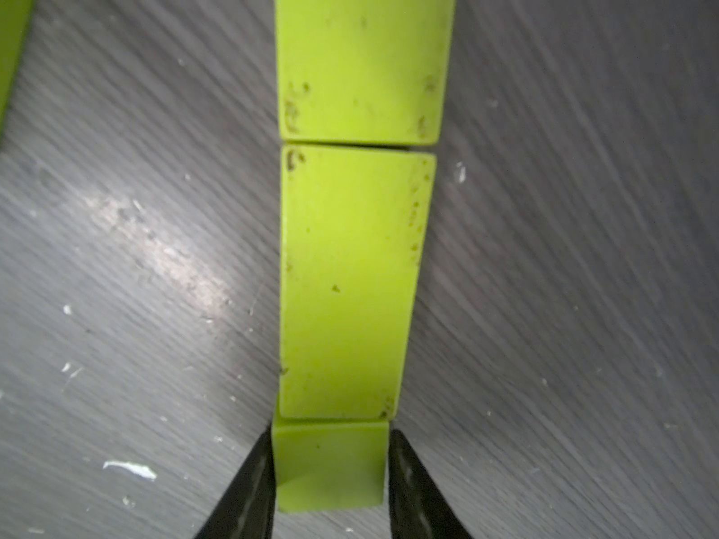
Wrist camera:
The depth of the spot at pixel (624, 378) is 3.8 inches.
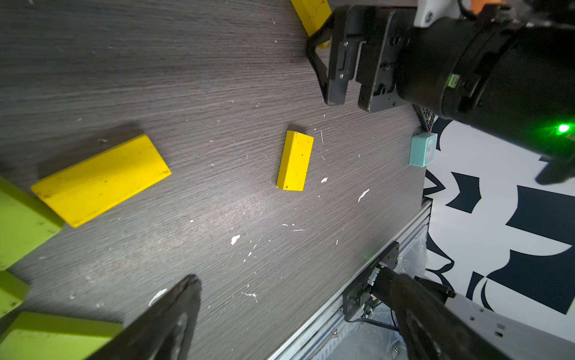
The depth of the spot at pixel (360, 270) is 16.1 inches.
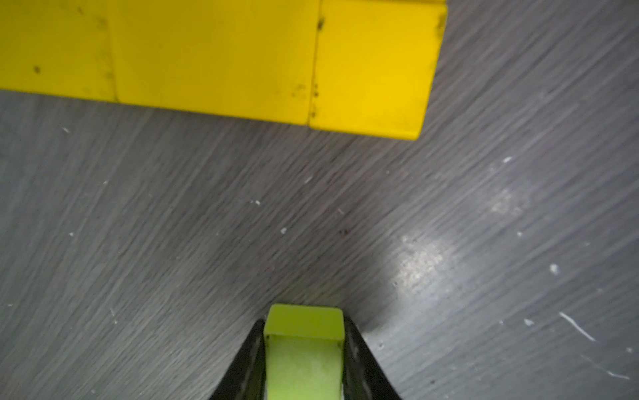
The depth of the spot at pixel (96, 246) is 4.0 inches.
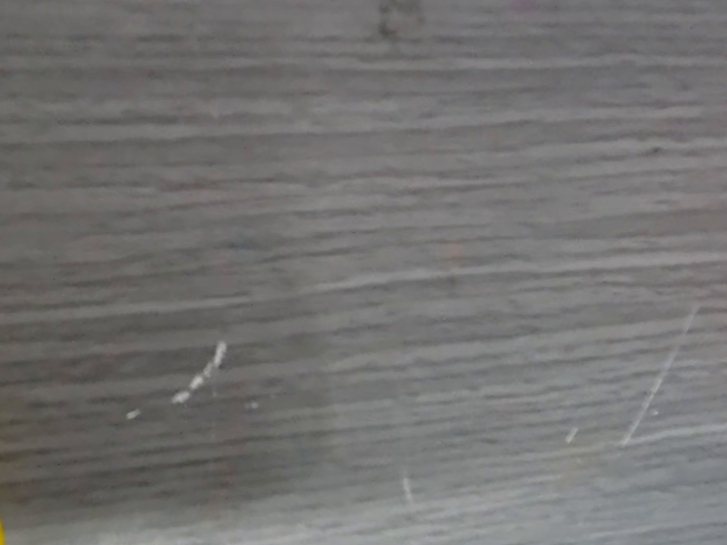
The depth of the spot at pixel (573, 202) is 5.4 inches.
